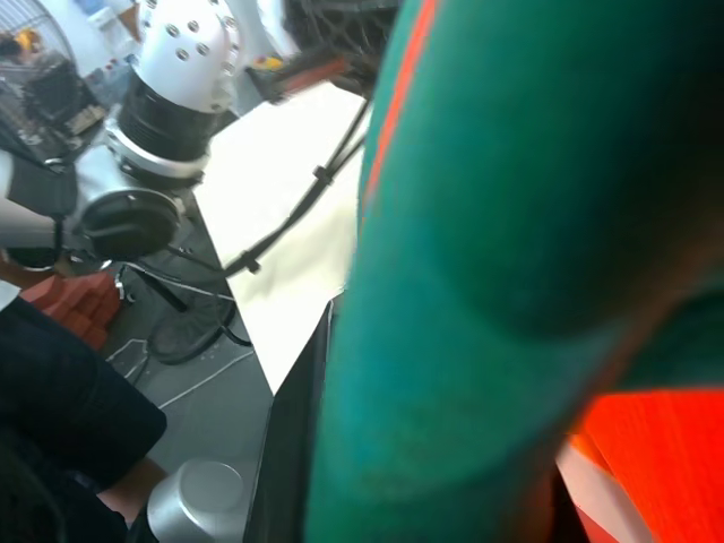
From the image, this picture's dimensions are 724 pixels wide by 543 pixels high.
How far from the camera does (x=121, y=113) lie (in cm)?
25.0

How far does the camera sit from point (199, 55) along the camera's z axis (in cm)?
23.0

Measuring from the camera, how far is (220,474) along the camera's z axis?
0.407m

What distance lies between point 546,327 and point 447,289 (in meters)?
0.011

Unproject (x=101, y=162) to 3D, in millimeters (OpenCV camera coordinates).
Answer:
(-154, -66, 268)

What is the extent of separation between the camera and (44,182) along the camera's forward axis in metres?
0.277

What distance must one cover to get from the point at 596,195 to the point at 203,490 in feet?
1.405

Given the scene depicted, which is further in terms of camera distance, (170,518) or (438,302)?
(170,518)

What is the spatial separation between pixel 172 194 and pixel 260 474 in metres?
0.261

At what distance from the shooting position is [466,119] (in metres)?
0.047

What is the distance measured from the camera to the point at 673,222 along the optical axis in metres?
0.042

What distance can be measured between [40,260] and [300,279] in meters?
0.178

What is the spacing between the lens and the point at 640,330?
54mm

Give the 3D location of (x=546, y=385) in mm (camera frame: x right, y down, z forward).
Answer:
(22, 13, 51)

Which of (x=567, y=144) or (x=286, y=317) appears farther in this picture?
(x=286, y=317)

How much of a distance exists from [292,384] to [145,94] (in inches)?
8.92

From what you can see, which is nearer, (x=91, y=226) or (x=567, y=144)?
(x=567, y=144)

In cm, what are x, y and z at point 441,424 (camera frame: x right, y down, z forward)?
(1.0, 1.9, 5.4)

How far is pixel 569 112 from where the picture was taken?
4.3cm

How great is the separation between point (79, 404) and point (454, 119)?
0.842 meters

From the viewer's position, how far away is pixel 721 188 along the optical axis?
42mm
